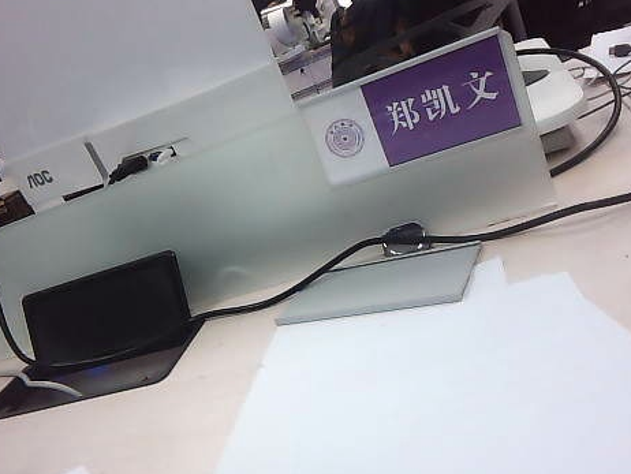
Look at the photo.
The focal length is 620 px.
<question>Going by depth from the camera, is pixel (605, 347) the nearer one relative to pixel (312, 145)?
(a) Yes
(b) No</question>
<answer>(a) Yes</answer>
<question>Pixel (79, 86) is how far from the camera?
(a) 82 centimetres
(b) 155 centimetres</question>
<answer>(a) 82 centimetres</answer>
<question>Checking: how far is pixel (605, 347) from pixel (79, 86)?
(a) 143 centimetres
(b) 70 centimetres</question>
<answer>(b) 70 centimetres</answer>
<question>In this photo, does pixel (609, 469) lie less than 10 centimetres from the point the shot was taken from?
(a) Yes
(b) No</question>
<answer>(b) No</answer>
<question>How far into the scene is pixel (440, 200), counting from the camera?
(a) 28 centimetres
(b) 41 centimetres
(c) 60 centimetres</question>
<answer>(c) 60 centimetres</answer>
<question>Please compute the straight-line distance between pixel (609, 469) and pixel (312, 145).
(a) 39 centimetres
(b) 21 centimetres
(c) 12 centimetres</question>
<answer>(a) 39 centimetres</answer>
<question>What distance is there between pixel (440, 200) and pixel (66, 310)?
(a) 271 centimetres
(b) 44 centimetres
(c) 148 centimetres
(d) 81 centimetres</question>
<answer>(b) 44 centimetres</answer>
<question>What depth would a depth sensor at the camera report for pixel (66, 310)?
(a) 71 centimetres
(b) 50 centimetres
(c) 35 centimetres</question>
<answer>(a) 71 centimetres</answer>
